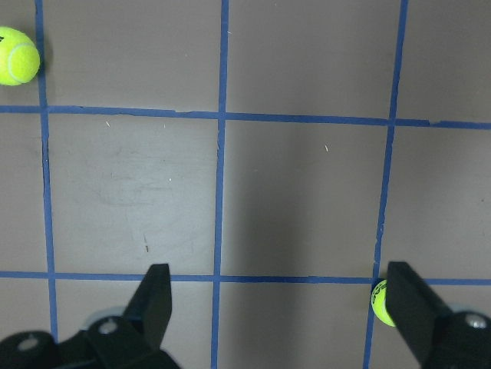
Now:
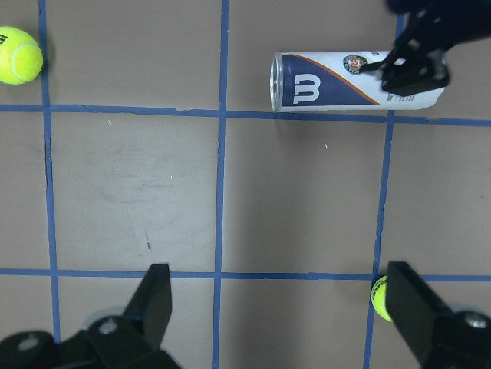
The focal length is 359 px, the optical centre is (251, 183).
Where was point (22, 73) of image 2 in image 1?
[19, 74]
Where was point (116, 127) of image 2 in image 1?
[115, 129]
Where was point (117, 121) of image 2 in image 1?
[116, 123]
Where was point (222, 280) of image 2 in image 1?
[221, 283]
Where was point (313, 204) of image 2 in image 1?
[313, 207]
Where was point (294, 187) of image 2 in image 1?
[295, 190]
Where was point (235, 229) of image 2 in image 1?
[235, 232]
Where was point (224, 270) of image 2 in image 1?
[223, 274]
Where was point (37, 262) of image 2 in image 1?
[35, 265]
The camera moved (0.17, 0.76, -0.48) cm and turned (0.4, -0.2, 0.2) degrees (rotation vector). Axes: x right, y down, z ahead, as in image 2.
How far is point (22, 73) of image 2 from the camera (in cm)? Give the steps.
Match in image 1: (19, 74)
Lens distortion: small
With the camera's turn undone = (19, 74) rotated by (-0.4, 0.2, -0.2) degrees = (21, 78)
Disparity in y = 78 - 73 = 5 px, too small to triangulate
Depth by eye: about 43.0 cm
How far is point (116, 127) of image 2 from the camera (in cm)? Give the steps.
Match in image 1: (115, 129)
Lens distortion: small
With the camera's turn undone = (115, 129) rotated by (-0.4, 0.2, -0.2) degrees = (116, 132)
Disparity in y = 132 - 127 = 5 px, too small to triangulate
Depth by eye: about 48.9 cm
